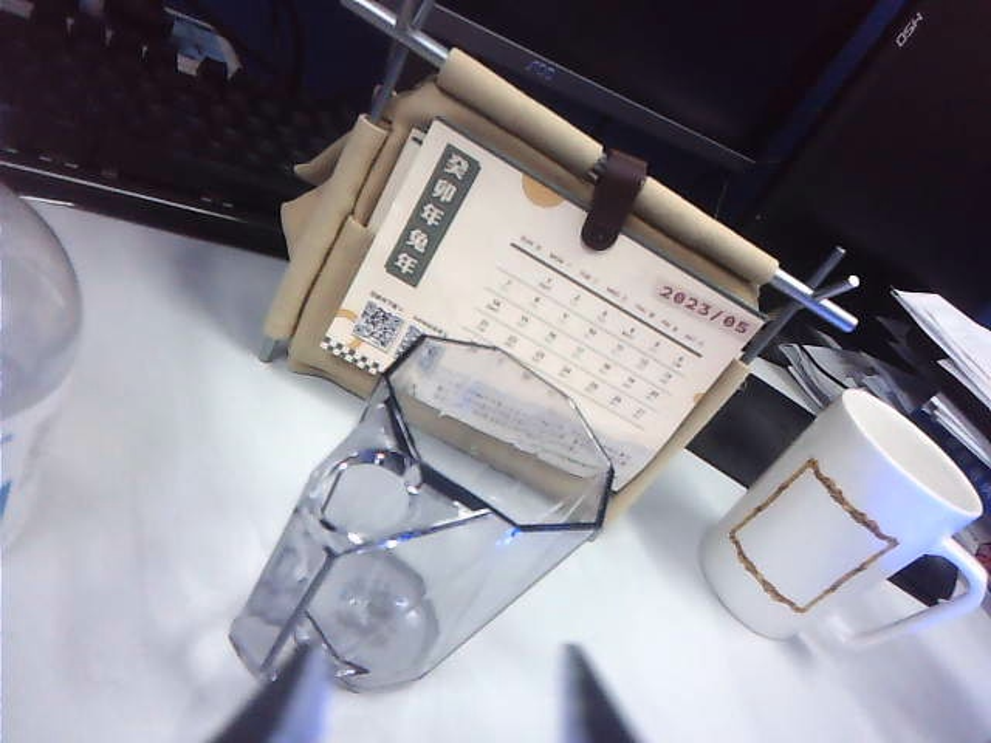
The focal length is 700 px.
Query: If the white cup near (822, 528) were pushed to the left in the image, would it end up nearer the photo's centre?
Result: yes
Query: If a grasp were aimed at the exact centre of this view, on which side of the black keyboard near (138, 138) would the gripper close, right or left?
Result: right
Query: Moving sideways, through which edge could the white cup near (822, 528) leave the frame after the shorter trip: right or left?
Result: right
